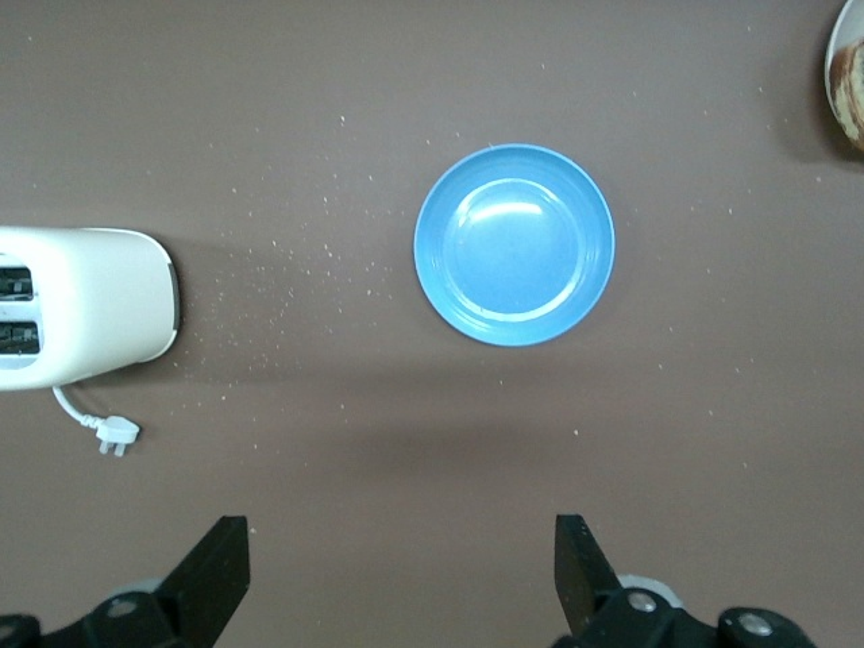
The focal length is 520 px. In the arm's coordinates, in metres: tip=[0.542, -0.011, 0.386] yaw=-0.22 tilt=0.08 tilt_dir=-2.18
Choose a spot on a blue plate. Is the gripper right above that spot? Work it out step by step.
Blue plate: pixel (515, 235)
Spot straight below the gripper: (439, 326)
Error right in the picture ≈ 0.079 m
Error up in the picture ≈ 0.093 m
Picture right, in the arm's axes = (cos(yaw), sin(yaw)) = (cos(-0.22), sin(-0.22)) = (0.976, -0.218)
Picture up, in the arm's axes = (-sin(yaw), cos(yaw)) = (0.218, 0.976)
Move = error right × picture right + error up × picture up = 0.079 × (0.976, -0.218) + 0.093 × (0.218, 0.976) = (0.097, 0.074) m
Goal = tip + move = (0.542, -0.011) + (0.097, 0.074) = (0.639, 0.063) m
Distance to move = √(0.097² + 0.074²) = 0.122 m
Lined up (within 0.02 m)? 0.122 ≥ 0.02, so no
